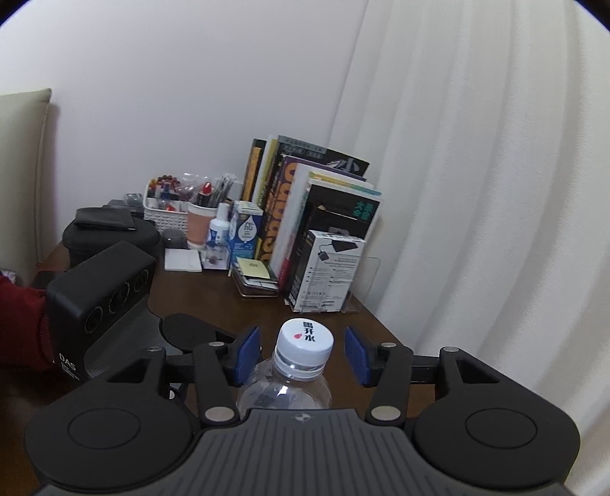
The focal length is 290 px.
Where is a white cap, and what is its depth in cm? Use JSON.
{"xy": [304, 347], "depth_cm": 13.4}
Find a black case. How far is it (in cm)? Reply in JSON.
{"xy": [83, 243], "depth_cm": 40.3}
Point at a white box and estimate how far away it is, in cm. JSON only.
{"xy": [327, 267], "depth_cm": 47.8}
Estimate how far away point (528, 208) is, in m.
0.330
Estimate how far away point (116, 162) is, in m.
0.641
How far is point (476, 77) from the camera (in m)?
0.383
